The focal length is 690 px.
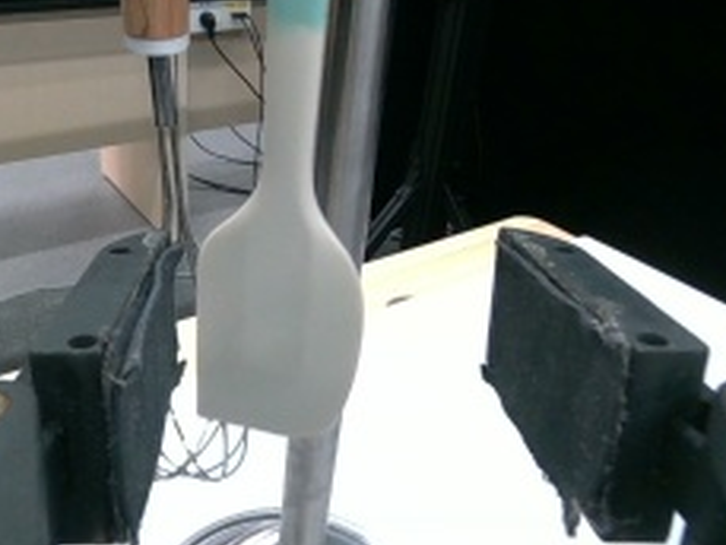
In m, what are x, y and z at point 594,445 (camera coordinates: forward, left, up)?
(0.086, -0.027, -0.020)

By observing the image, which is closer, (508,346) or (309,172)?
(508,346)

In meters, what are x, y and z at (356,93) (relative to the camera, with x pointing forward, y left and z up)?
(0.179, 0.002, 0.047)

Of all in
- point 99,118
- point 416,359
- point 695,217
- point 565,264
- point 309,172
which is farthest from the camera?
point 99,118

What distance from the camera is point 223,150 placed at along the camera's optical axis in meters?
2.547

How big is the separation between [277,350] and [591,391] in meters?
0.088

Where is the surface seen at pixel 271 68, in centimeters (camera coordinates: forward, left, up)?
(13.3, 1.8, 4.0)

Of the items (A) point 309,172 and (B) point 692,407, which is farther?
(A) point 309,172

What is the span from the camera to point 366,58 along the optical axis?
0.174 metres

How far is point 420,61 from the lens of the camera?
5.275ft

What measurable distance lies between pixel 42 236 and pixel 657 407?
2.154 m

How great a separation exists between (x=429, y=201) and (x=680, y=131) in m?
0.589

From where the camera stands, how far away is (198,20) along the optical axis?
1.670 meters

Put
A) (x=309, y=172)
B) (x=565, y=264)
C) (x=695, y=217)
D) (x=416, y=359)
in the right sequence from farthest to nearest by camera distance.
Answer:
(x=695, y=217) > (x=416, y=359) > (x=309, y=172) > (x=565, y=264)

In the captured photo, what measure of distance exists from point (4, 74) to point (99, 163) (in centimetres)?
97.4

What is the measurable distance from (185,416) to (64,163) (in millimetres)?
2278

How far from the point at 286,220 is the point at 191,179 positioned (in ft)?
7.522

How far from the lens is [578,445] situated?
9.0 centimetres

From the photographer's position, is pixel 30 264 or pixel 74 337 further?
pixel 30 264

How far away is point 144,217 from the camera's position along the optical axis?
6.944 feet

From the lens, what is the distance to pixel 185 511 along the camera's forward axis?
383 mm

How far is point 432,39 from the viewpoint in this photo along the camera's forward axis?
1569 mm

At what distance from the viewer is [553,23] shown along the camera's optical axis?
1.439 m
